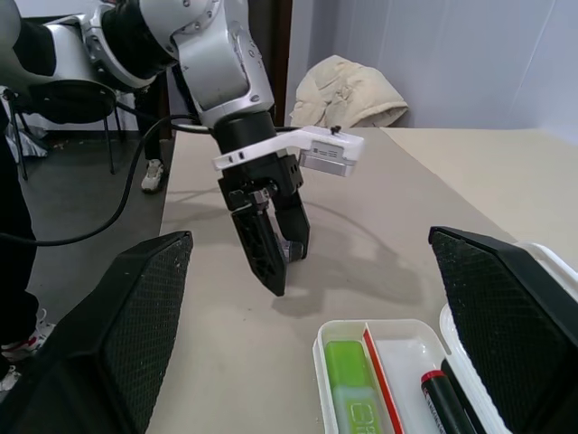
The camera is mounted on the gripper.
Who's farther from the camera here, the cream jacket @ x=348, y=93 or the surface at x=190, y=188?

the cream jacket @ x=348, y=93

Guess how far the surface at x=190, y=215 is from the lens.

roughly 0.394 metres

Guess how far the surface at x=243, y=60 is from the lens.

roughly 0.246 metres

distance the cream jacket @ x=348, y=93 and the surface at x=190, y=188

roughly 1.002 metres

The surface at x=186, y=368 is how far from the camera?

roughly 0.237 metres

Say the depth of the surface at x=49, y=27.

roughly 0.268 metres

